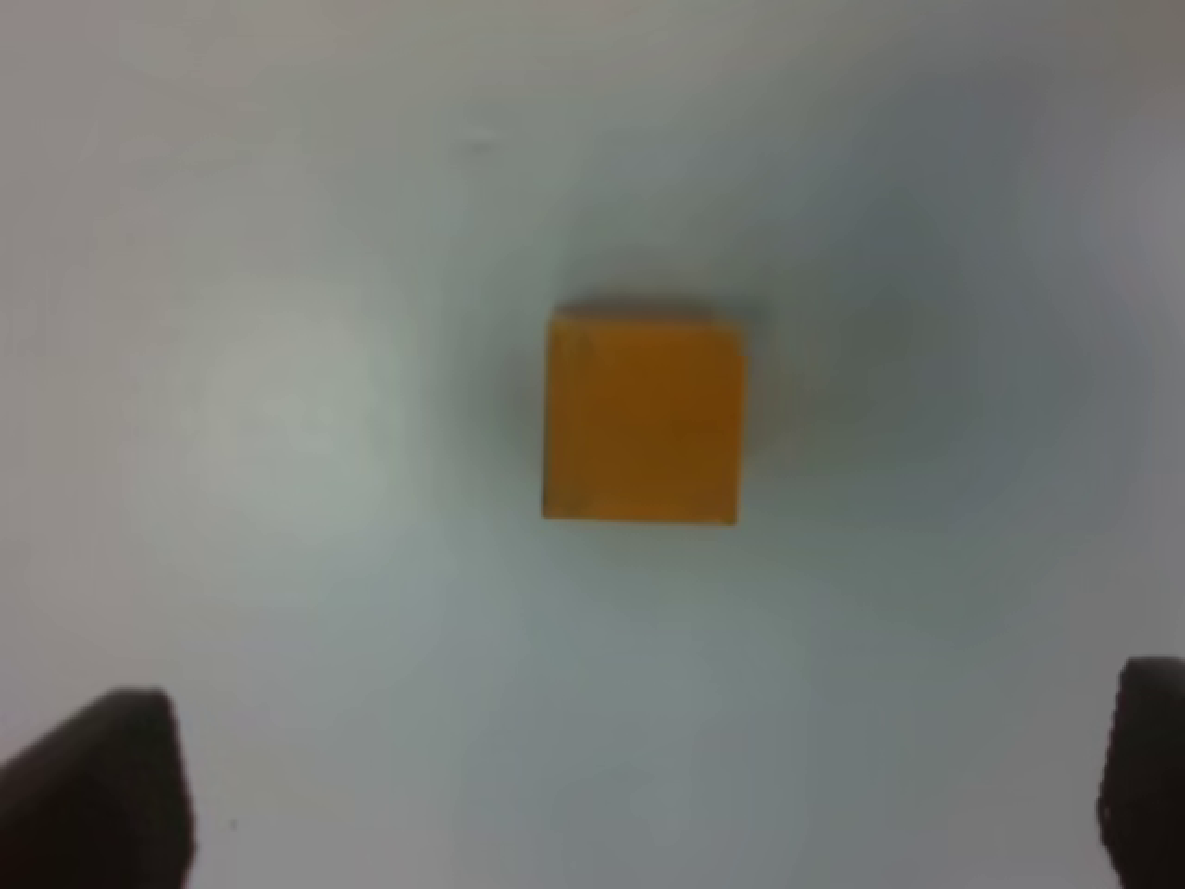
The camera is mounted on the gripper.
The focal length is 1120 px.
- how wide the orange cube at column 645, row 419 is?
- 3.9 centimeters
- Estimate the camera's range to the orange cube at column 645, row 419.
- 22.1 centimeters
